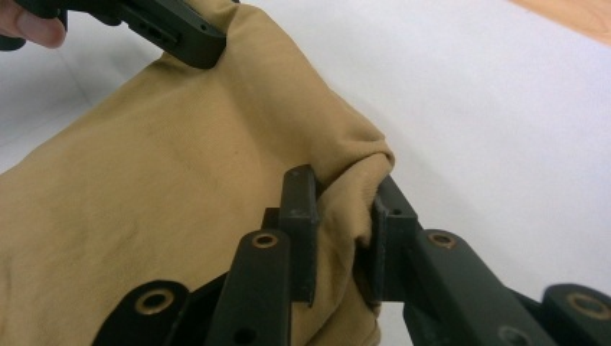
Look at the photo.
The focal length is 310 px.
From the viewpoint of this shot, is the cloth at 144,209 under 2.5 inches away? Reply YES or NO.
NO
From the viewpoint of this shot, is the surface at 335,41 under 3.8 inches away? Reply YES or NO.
NO
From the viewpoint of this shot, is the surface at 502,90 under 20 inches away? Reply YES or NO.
YES
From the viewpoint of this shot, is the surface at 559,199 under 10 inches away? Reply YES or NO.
YES
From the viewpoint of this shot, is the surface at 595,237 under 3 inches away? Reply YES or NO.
NO
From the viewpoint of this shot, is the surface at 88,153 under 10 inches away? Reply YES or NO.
YES
